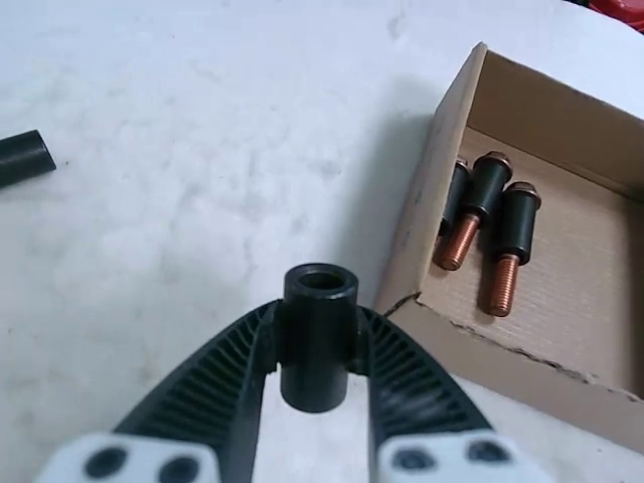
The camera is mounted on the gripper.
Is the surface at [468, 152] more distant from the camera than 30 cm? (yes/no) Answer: no
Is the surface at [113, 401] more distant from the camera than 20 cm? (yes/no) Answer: no
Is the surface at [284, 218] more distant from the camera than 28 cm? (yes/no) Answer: no
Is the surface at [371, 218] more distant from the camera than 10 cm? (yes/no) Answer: yes
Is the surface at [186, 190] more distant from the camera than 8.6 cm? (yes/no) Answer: yes
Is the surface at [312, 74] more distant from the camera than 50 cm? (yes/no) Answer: no
